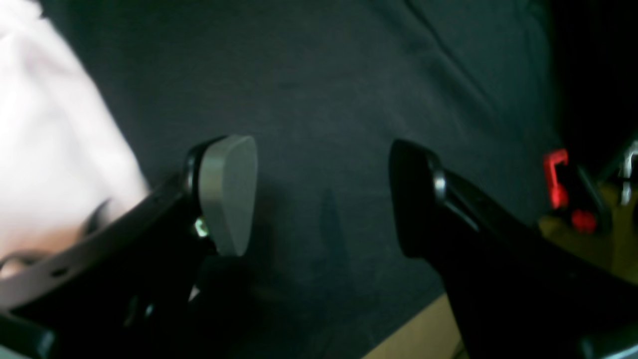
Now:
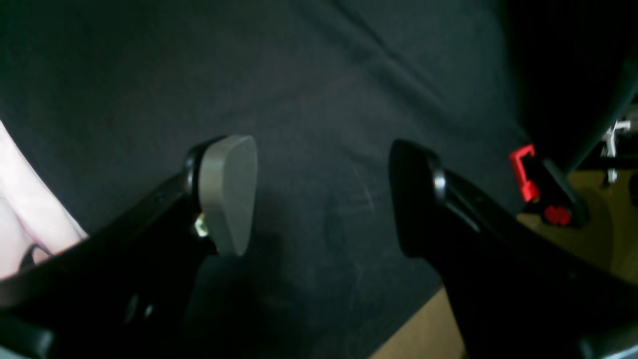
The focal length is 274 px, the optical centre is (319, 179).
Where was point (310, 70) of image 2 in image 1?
[367, 56]
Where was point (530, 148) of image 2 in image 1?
[564, 155]
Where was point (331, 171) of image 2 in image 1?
[377, 157]
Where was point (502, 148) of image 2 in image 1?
[536, 152]
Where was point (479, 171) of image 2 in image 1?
[513, 172]
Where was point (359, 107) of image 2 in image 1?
[408, 97]
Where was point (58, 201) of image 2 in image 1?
[130, 159]
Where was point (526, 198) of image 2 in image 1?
[555, 203]
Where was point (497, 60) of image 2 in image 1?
[540, 65]
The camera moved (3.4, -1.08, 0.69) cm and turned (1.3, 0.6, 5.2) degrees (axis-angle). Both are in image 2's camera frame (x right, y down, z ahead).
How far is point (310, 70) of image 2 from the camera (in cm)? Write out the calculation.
In image 1: (367, 56)
Lens distortion: small
Corrected for the turn = (367, 56) rotated by (-1.3, -0.6, -5.2) degrees = (353, 60)
Disparity in x = 353 − 310 = 43 px
Pixels from centre = 353 − 319 = 34 px
Depth = (focal length × move right − pixels from centre × move ahead) / disparity = (274 × 3.4 − 34 × 0.69) / 43 = (931.6 − 23.46) / 43 = 908.14 / 43 = 21.1 cm
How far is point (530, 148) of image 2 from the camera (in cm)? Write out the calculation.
In image 1: (564, 155)
Lens distortion: small
Corrected for the turn = (564, 155) rotated by (-1.3, -0.6, -5.2) degrees = (555, 140)
Disparity in x = 555 − 530 = 25 px
Pixels from centre = 555 − 319 = 236 px
Depth = (focal length × move right − pixels from centre × move ahead) / disparity = (274 × 3.4 − 236 × 0.69) / 25 = (931.6 − 162.84) / 25 = 768.76 / 25 = 30.8 cm
